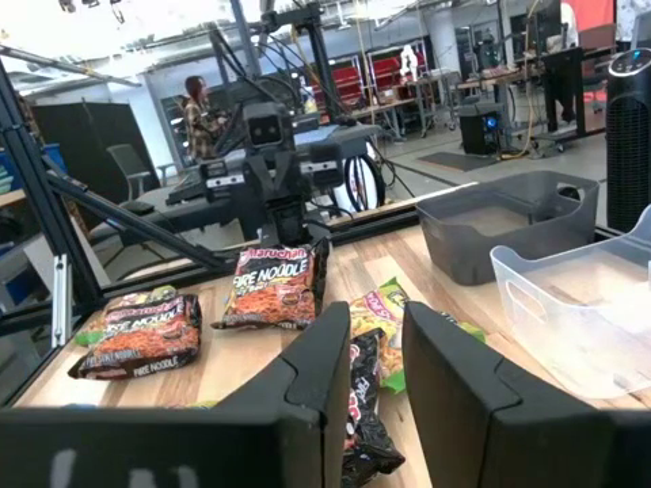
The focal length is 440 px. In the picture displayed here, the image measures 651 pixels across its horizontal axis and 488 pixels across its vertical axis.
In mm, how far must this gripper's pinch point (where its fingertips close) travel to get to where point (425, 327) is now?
23

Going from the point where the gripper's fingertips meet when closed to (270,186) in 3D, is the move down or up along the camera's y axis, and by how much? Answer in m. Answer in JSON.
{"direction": "up", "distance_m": 0.092}

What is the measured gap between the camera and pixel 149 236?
808 millimetres

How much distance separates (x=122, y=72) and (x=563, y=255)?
17.894 ft

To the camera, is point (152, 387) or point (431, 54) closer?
point (152, 387)

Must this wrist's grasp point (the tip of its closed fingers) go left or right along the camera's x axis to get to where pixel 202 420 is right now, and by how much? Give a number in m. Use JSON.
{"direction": "left", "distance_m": 0.024}

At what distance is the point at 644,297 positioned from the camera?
288mm

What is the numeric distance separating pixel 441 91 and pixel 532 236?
5.222 m

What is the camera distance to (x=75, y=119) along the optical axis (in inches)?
171.22

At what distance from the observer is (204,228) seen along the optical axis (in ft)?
4.161

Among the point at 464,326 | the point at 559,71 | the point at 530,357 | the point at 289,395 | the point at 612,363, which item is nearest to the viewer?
the point at 289,395

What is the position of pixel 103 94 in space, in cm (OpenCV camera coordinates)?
(-251.4, -170.1, 502.1)

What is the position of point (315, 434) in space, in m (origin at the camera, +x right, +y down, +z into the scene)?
(-0.001, 0.020, 0.045)

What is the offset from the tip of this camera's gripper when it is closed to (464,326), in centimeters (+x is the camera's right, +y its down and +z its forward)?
(12.2, 6.1, 31.3)

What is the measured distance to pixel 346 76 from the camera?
5.129 meters

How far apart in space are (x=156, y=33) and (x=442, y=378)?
18.396 ft

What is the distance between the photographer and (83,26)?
4714mm

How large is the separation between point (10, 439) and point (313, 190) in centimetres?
58.7

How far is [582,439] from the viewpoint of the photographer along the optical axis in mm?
37

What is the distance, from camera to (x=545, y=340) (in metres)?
0.341

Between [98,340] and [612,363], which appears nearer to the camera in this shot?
[612,363]

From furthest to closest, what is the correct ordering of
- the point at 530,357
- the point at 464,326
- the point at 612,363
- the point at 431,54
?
the point at 431,54
the point at 464,326
the point at 530,357
the point at 612,363

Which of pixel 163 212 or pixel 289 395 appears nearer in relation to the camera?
pixel 289 395

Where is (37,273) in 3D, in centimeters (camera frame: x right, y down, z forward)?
(-175.3, 17.8, 269.1)

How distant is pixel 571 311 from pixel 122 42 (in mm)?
5582

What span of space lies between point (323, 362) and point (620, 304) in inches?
11.53

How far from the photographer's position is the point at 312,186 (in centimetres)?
61.0
